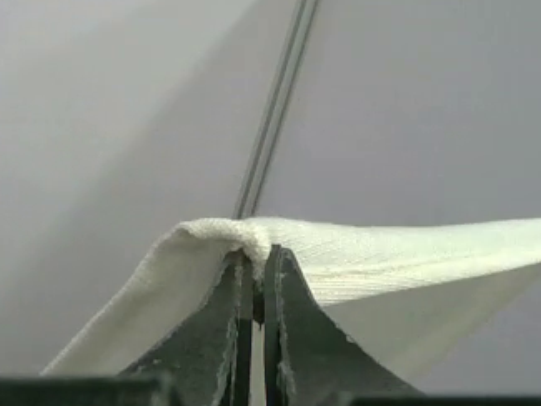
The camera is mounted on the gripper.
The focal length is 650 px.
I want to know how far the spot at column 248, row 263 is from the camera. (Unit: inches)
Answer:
It's roughly 5.3 in from the lens.
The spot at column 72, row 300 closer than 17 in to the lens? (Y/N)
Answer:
N
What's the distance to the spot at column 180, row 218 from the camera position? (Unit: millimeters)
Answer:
Close to 1062 mm.
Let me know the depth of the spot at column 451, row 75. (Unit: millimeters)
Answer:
The spot at column 451, row 75 sits about 958 mm away.
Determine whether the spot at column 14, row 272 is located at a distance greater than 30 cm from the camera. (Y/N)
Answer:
Y
